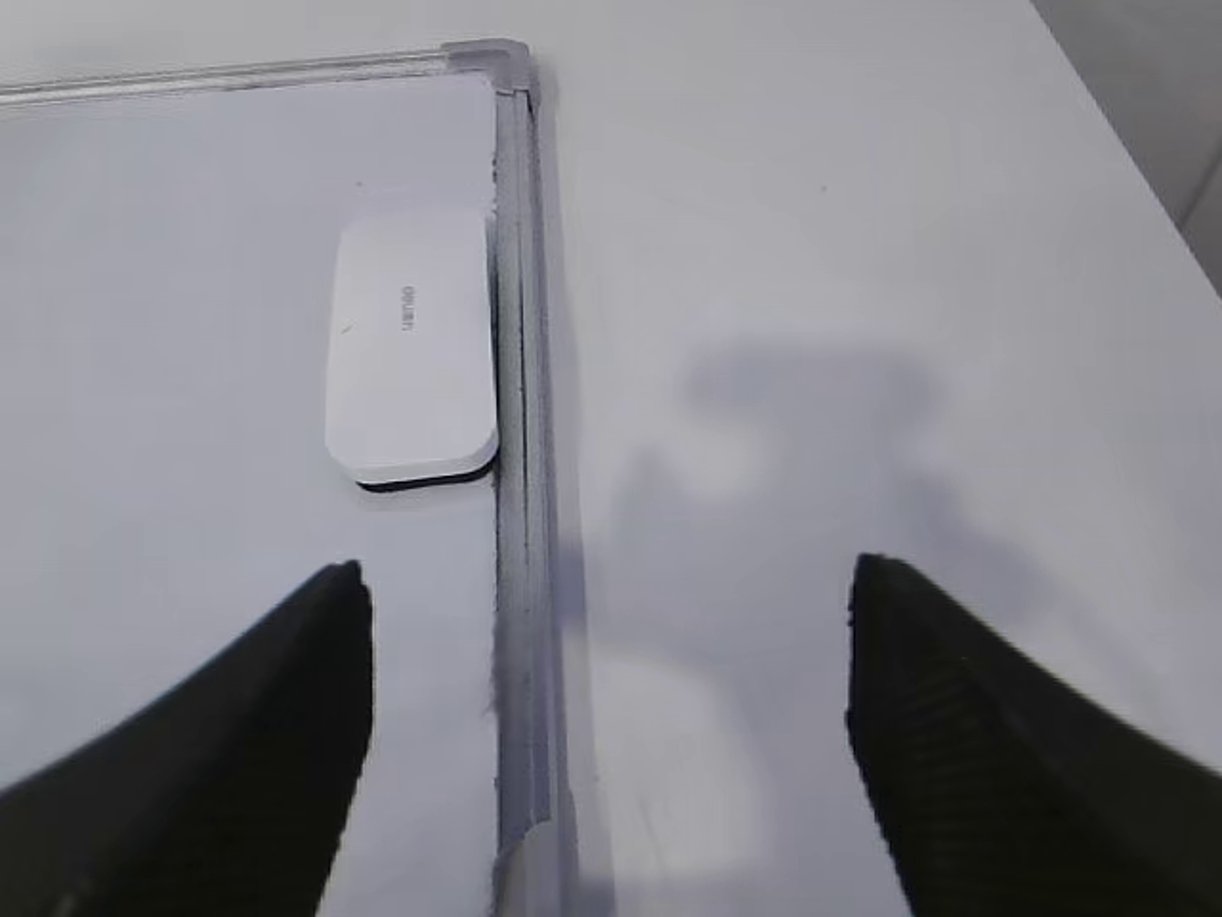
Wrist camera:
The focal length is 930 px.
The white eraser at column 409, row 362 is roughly 6 centimeters across.
